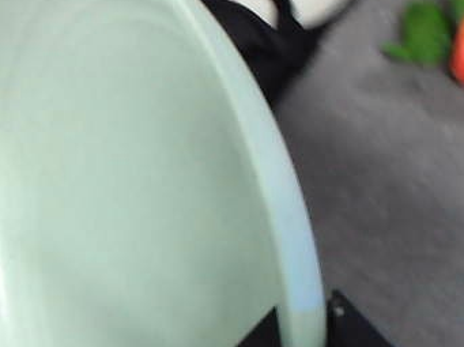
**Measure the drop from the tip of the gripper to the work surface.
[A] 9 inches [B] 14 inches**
A

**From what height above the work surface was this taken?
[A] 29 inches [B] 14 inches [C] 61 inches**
B

